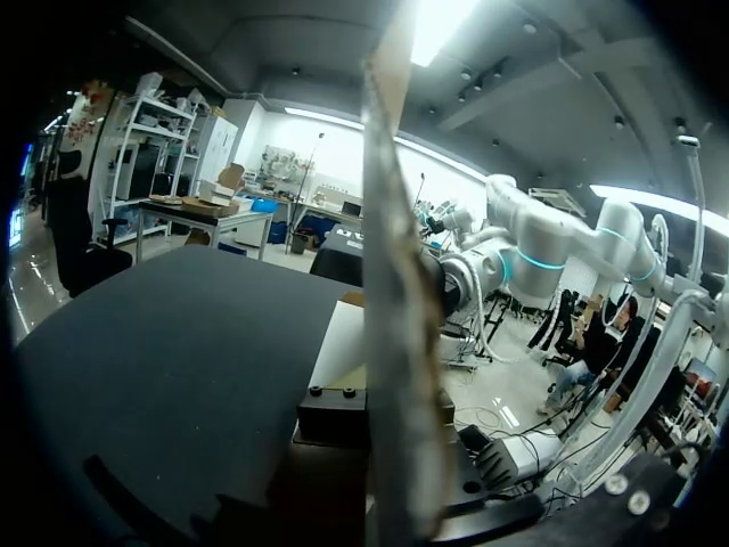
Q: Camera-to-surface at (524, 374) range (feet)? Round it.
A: I'd estimate 7 feet.
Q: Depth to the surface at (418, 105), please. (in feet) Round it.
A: I'd say 12 feet.
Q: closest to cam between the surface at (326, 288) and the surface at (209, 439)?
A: The surface at (209, 439) is in front.
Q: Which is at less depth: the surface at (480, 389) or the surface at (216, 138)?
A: Closer: the surface at (480, 389)
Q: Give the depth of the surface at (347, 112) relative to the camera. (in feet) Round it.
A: Its depth is about 11 feet.
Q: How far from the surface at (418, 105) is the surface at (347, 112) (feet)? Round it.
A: roughly 4 feet
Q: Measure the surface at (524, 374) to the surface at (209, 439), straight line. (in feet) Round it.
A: Close to 9 feet.
